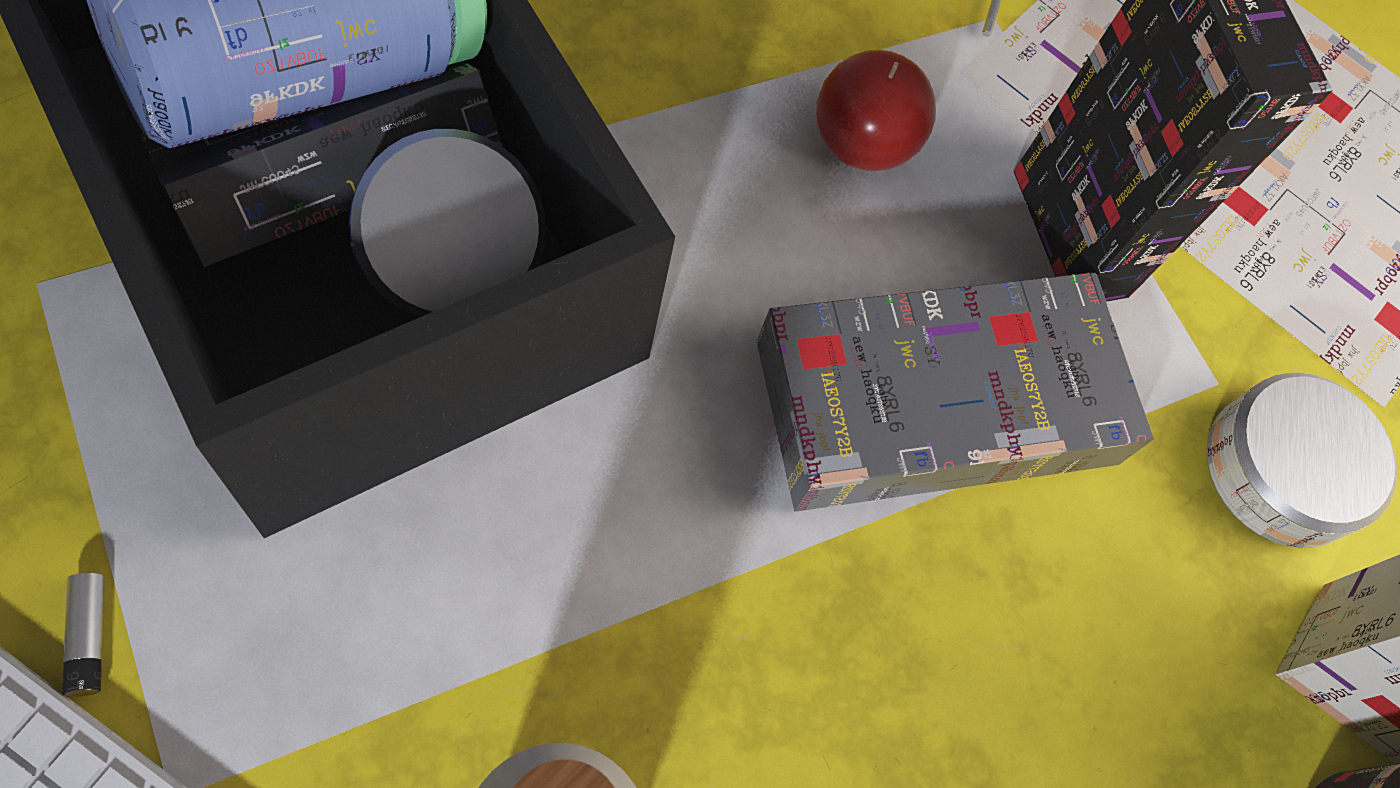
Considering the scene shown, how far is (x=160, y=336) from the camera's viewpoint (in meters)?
0.444

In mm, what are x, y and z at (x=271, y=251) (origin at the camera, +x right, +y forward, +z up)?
(-213, 592, 71)

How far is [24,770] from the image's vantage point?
0.475m

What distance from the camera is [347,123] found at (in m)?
0.530

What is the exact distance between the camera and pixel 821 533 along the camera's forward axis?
22.62 inches

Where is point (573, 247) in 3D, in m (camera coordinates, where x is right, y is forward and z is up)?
(-0.063, 0.590, 0.072)

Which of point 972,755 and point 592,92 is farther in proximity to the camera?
point 592,92

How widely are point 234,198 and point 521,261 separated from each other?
127mm

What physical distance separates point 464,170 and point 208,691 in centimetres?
25.0

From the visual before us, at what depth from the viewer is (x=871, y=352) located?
573mm

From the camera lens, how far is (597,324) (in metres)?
0.527

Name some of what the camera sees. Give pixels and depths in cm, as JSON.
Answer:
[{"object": "box", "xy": [1164, 131], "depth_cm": 53.5}]

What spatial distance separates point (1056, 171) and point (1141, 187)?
0.246 feet

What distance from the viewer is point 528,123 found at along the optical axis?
566 millimetres

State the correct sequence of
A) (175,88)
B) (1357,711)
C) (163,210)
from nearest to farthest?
(175,88) → (1357,711) → (163,210)

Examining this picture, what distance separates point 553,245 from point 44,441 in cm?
25.4

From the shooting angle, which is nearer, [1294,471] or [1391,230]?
[1294,471]

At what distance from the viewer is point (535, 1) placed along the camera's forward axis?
2.223 feet
